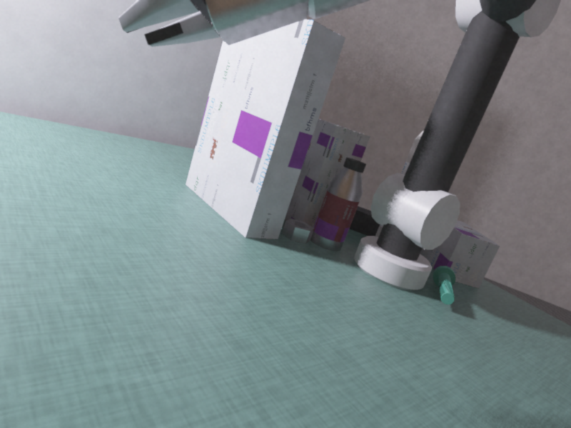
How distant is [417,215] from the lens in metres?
0.484

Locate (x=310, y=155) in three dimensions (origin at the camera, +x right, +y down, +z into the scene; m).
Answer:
(0.039, -0.090, 0.601)

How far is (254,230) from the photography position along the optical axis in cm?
51.0

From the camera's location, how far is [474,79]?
46.2 cm

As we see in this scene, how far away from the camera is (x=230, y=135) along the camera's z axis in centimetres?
55.4

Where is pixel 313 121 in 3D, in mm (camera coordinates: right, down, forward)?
(35, -116, 495)

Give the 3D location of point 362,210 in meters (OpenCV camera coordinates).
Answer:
(0.144, -0.007, 0.729)

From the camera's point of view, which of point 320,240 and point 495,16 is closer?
point 495,16

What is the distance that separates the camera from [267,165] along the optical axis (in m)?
0.482

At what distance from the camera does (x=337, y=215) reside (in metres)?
0.554

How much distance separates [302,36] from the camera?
17.69 inches

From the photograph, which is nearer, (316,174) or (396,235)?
(396,235)

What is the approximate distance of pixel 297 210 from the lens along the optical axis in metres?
0.609

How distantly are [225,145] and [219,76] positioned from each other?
11.3 cm

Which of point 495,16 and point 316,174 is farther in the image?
point 316,174

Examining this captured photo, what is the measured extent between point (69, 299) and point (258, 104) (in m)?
0.328

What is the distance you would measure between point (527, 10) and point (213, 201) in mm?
446

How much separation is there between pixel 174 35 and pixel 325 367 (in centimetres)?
26.6

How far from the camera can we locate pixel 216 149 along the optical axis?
582 millimetres

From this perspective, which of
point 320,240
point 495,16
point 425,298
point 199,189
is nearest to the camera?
point 495,16

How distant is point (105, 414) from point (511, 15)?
1.661 ft

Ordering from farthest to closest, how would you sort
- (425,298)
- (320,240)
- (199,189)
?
(199,189), (320,240), (425,298)

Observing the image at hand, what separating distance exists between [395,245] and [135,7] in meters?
0.405
